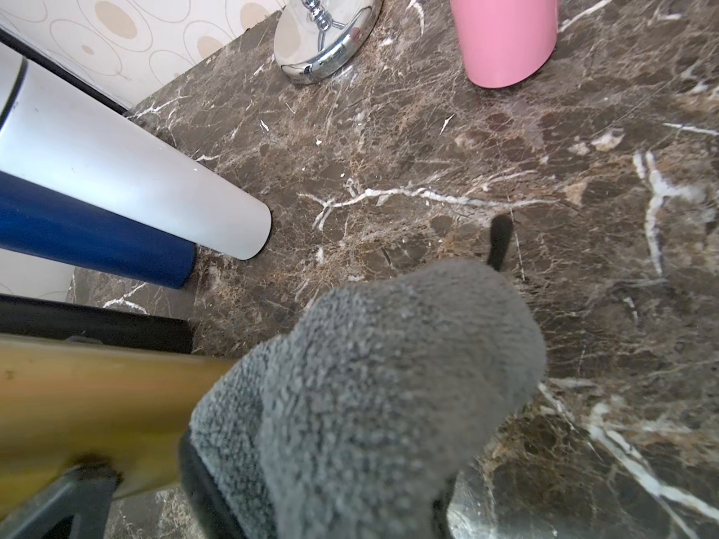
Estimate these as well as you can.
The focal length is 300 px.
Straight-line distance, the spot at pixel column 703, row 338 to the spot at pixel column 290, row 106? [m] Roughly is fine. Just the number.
0.39
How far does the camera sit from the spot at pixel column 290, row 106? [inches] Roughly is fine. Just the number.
14
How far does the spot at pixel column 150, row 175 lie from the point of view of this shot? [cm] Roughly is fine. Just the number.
22
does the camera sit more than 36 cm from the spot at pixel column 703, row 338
no
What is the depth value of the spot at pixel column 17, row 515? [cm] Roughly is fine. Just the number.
10
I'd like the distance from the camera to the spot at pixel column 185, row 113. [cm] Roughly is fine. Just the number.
50
